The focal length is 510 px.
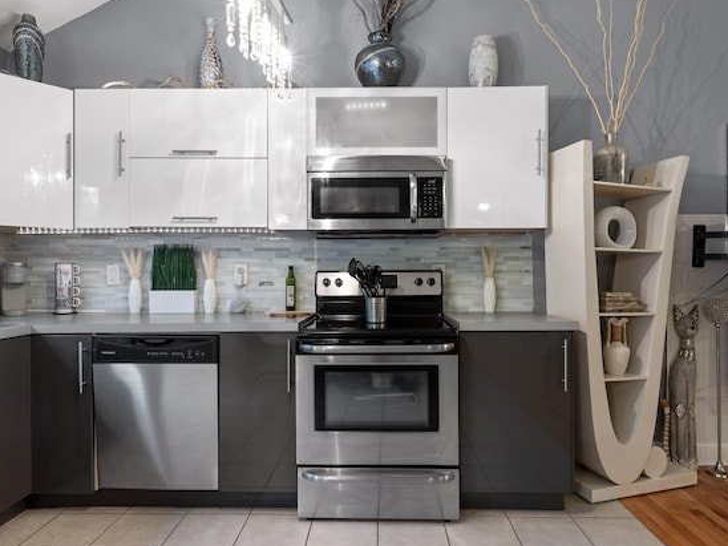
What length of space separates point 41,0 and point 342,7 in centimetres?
164

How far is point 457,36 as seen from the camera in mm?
3020

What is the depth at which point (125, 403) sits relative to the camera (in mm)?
2410

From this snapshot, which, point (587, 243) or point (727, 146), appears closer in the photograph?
point (587, 243)

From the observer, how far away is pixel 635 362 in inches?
106

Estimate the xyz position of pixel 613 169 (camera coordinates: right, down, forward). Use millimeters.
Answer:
(1297, -539, 2655)

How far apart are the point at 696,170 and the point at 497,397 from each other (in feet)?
6.16

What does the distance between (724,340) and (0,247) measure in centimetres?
427

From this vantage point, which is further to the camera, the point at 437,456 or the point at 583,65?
the point at 583,65

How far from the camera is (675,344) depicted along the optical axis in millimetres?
2983

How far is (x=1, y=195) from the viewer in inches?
99.4

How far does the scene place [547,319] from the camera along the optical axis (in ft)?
8.19

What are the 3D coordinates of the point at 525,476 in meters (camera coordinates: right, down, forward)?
(0.75, 0.95, 2.38)

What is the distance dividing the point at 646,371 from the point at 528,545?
42.8 inches

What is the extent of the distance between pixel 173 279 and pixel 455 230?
1.63 meters

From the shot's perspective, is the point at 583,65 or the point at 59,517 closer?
the point at 59,517

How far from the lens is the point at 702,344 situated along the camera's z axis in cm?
298

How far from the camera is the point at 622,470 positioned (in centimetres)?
254

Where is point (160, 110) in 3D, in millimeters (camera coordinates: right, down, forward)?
(-1066, -847, 2698)

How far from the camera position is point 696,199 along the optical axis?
2986 mm

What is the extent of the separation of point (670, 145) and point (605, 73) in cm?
57
